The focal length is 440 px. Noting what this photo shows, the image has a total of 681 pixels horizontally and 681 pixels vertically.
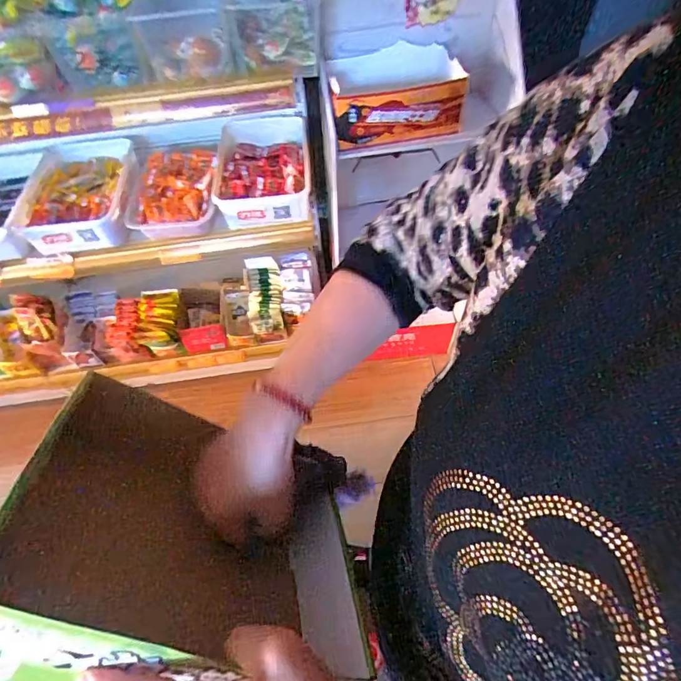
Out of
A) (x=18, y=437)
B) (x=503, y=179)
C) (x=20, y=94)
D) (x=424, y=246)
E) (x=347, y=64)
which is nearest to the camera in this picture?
(x=503, y=179)

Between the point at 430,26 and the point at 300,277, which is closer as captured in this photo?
the point at 430,26

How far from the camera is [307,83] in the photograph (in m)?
0.867

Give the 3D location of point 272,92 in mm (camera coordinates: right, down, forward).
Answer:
(-129, -473, 836)

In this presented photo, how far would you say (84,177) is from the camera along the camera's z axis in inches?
47.77

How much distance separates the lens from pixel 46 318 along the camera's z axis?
1.337m

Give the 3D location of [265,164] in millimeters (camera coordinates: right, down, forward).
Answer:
(-201, -473, 1177)

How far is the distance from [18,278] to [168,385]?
56.2 centimetres

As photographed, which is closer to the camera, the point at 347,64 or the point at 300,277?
the point at 347,64

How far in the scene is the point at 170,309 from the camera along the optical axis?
1336 millimetres

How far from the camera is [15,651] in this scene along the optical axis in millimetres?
203

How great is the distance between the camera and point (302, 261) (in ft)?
4.672

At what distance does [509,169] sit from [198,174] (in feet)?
3.633

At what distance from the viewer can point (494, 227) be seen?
0.780 feet

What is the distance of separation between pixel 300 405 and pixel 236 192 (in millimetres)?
916

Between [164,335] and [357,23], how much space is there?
94.3 cm

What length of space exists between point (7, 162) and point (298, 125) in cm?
85.6

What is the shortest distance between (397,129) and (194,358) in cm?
94.2

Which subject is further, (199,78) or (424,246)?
(199,78)

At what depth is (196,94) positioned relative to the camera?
32.95 inches

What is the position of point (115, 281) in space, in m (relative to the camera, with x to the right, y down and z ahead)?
(-0.714, -0.186, 1.393)

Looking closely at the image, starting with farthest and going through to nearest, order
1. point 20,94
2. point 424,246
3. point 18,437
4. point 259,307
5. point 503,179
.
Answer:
point 18,437, point 259,307, point 20,94, point 424,246, point 503,179

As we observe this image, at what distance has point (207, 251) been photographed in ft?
3.729
